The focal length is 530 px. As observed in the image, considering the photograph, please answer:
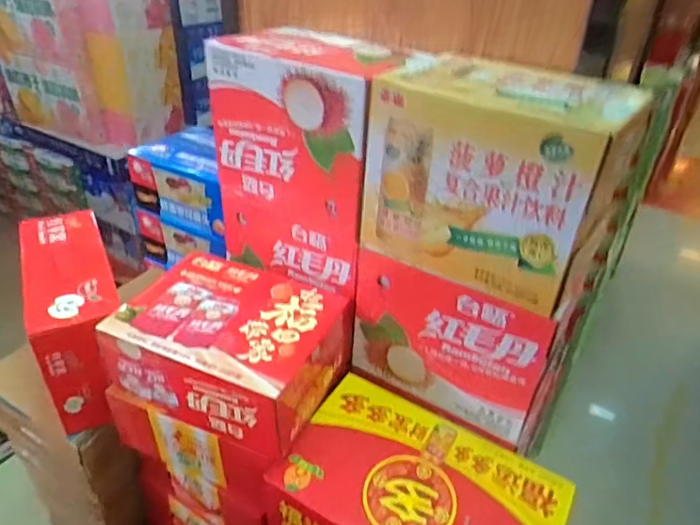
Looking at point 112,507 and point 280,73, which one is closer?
point 280,73

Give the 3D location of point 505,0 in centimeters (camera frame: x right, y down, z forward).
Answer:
(18.9, -31.7, 63.8)

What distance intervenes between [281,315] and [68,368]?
316 millimetres

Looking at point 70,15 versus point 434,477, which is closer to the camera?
point 434,477

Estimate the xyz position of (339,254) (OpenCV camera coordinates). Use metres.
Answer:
(-0.015, -0.011, 0.731)

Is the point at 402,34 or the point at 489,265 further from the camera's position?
the point at 402,34

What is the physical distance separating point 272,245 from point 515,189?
0.401 metres

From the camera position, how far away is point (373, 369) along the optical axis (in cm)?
78.4

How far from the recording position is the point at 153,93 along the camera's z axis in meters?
2.152

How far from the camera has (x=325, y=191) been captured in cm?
68.9

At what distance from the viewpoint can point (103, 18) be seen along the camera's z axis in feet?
6.624

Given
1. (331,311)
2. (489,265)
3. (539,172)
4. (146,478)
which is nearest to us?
(539,172)

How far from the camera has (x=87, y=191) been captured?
240.0 centimetres

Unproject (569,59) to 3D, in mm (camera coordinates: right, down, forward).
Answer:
(257, -237, 617)

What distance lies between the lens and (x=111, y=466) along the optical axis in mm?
863

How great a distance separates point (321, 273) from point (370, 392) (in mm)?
187

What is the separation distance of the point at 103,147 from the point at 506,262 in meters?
2.116

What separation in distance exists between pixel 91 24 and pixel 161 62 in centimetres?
27.3

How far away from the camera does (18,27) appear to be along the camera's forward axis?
2106 mm

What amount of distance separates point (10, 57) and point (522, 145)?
2457 mm

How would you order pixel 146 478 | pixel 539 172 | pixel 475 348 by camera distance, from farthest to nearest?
pixel 146 478 > pixel 475 348 > pixel 539 172

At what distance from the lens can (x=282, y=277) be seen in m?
0.789

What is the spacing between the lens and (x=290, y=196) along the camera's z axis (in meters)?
0.736
